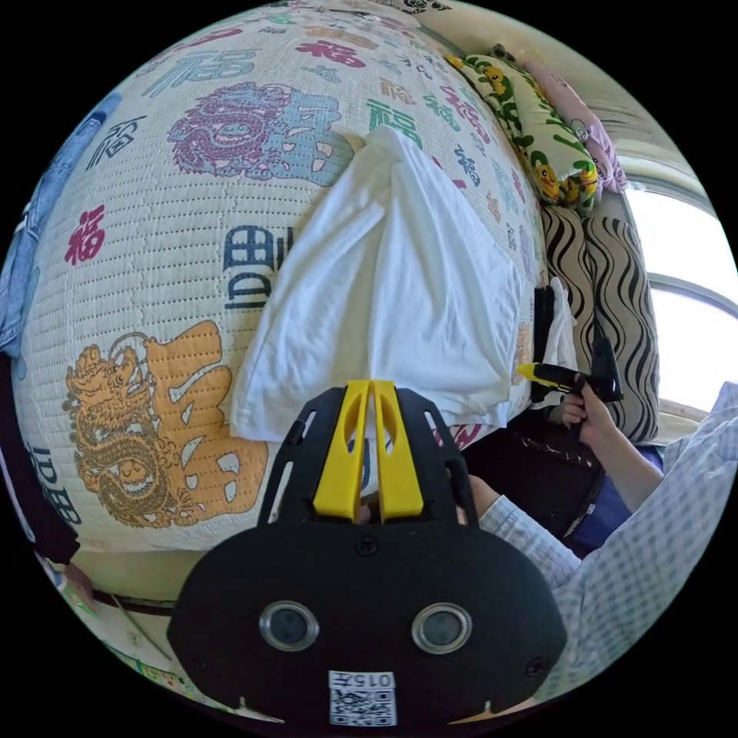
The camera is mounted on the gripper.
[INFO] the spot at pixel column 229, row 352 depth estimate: 5 inches
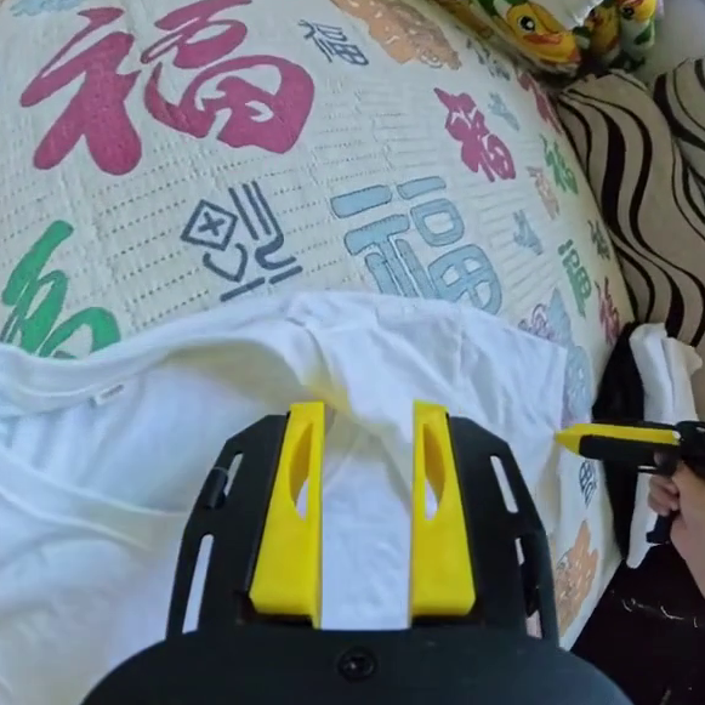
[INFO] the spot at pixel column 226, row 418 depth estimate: 7 inches
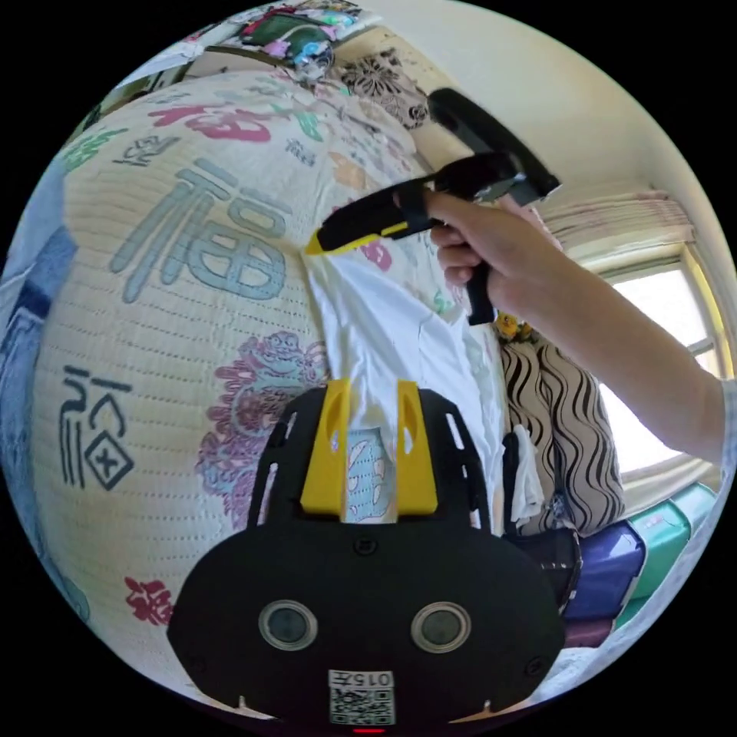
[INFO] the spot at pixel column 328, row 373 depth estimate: 7 inches
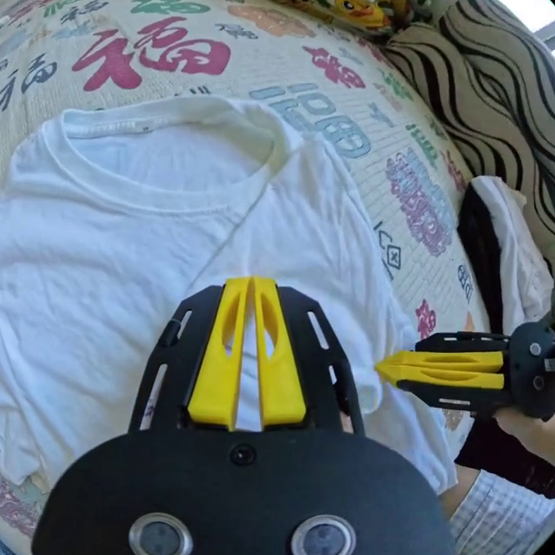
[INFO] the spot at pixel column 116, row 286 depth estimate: 6 inches
